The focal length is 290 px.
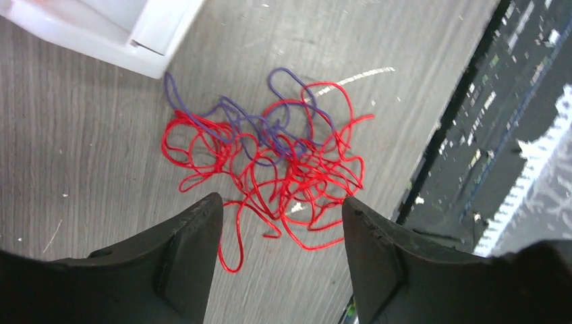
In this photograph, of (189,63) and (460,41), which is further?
(460,41)

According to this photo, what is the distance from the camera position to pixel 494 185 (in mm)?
298

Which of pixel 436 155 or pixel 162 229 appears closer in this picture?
pixel 162 229

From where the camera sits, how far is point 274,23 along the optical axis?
207 millimetres

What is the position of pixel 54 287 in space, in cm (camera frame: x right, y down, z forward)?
(-3.7, 2.0, 4.6)

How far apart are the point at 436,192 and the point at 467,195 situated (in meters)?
0.036

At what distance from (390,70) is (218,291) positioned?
10.24 inches

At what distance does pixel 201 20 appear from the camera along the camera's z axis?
0.198 m

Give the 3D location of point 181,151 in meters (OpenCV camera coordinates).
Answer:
(-0.077, -0.009, 0.215)

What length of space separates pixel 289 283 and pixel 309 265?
3.0 cm

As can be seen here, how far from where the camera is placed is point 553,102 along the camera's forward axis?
271 mm

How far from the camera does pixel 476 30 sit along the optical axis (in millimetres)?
235

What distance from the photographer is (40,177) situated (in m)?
0.219

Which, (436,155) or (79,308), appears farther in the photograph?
(436,155)

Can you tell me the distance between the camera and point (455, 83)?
0.821 ft

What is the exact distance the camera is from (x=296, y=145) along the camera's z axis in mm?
244

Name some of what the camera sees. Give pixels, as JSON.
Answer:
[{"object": "cables", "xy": [270, 155]}]

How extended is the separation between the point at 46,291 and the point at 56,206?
23.6 centimetres
